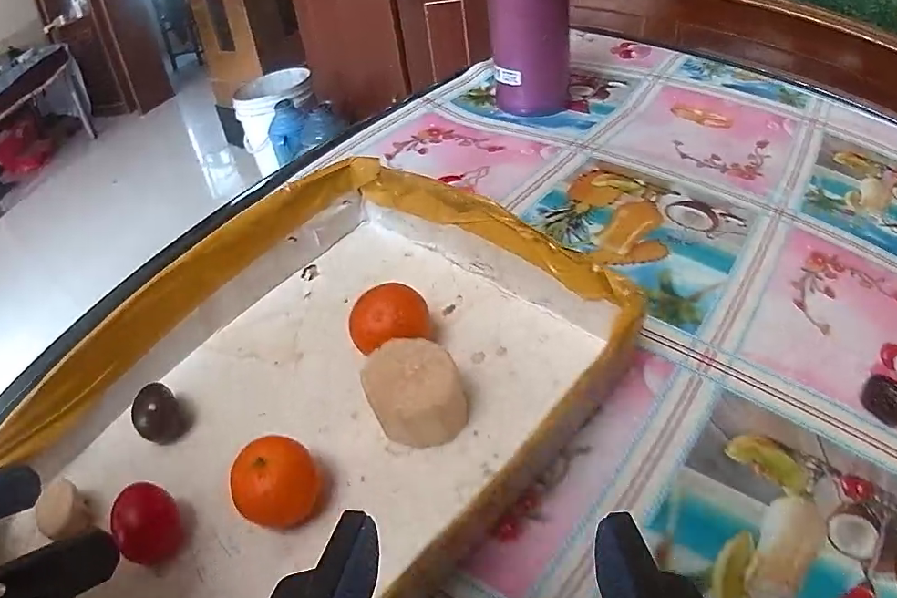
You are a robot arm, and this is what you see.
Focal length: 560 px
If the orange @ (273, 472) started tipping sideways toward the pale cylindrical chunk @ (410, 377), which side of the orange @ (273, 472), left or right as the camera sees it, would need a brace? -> Right.
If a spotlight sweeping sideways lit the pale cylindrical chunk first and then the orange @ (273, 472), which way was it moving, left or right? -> Left.
